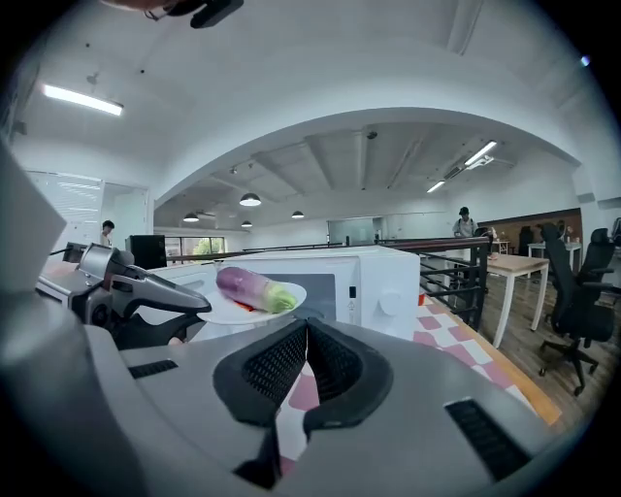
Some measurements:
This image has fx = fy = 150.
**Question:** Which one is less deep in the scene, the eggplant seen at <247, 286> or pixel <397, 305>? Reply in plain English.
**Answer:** The eggplant seen at <247, 286>, by the look of it.

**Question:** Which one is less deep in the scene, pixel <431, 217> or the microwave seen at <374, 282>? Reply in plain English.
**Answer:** The microwave seen at <374, 282>, by the look of it.

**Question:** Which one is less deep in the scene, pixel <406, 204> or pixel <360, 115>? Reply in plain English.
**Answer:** Pixel <360, 115>, by the look of it.

